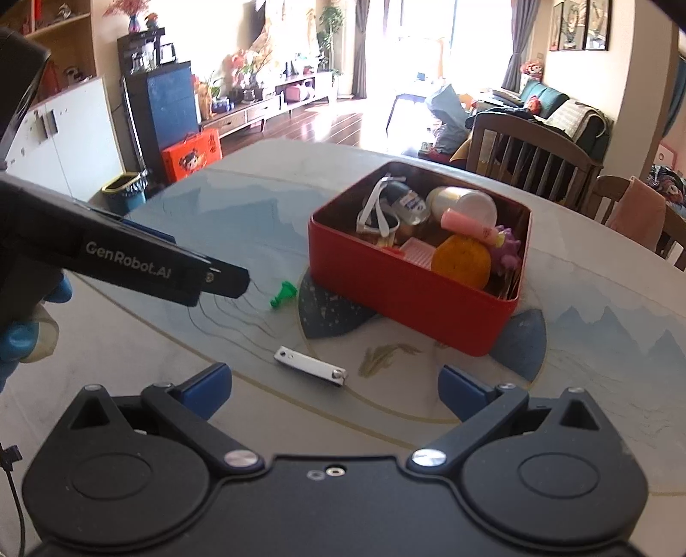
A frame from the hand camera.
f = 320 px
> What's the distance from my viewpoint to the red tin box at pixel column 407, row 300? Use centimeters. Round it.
around 24 centimeters
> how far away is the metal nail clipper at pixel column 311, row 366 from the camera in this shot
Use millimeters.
around 224 millimeters
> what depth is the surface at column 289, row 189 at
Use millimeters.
around 427 millimeters
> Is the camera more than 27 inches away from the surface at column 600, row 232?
no
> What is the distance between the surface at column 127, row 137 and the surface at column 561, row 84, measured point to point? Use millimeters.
around 3803 millimeters
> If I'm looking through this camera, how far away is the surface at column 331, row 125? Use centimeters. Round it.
around 304 centimeters
